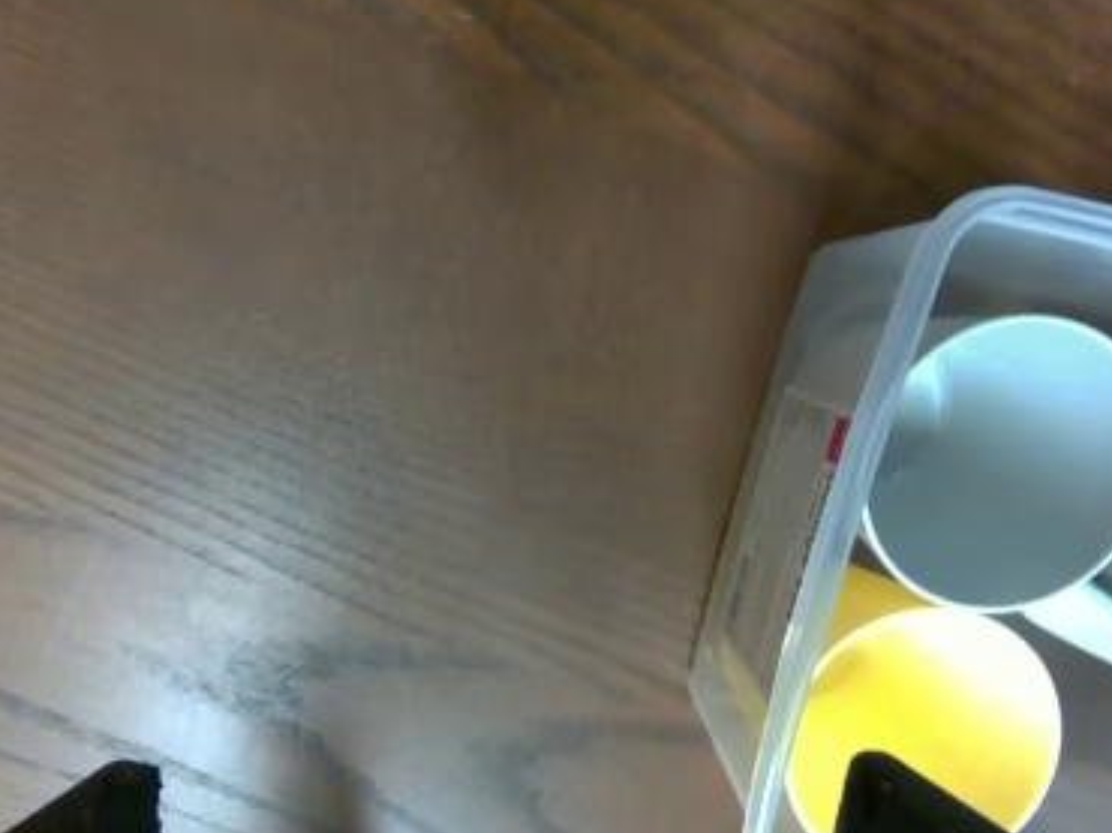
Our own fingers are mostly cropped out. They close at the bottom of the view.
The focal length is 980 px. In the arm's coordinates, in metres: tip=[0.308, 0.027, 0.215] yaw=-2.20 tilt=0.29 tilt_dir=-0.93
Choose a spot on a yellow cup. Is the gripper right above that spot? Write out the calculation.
Yellow cup: at (936, 696)
Spot straight below the gripper: (415, 439)
Gap right in the picture: about 0.149 m
Gap up in the picture: about -0.066 m
Picture right, in the arm's axes = (cos(yaw), sin(yaw)) = (cos(-2.20), sin(-2.20)) = (-0.589, -0.808)
Picture up, in the arm's axes = (-sin(yaw), cos(yaw)) = (0.808, -0.589)
Move = gap right * picture right + gap up * picture up = 0.149 * (-0.589, -0.808) + (-0.066) * (0.808, -0.589) = (-0.141, -0.082) m
Goal = tip + move = (0.308, 0.027) + (-0.141, -0.082) = (0.167, -0.055) m
Length of the move = sqrt((-0.141)^2 + (-0.082)^2) = 0.163 m
Lined up (within 0.02 m)? 0.163 >= 0.02, so no
